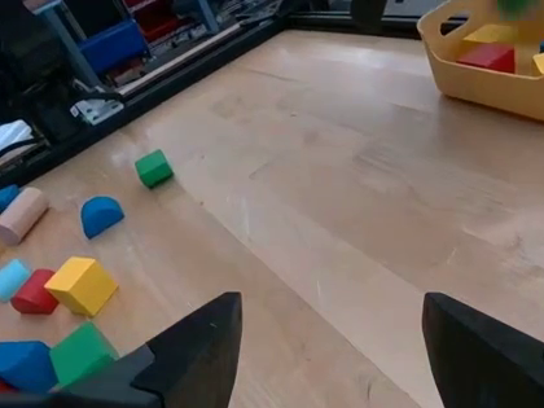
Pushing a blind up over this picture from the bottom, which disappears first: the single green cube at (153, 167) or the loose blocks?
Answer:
The loose blocks.
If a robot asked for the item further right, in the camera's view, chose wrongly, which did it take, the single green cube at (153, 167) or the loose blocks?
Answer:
The loose blocks.
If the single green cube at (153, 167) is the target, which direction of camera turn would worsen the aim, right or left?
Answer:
Right.
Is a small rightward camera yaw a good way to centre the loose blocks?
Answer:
No.
